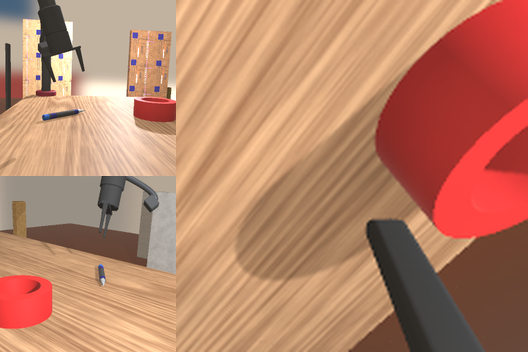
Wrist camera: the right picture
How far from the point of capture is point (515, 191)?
1.191ft

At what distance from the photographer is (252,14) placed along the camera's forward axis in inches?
9.09

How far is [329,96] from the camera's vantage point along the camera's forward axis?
29.1 centimetres

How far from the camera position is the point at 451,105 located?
11.53 inches
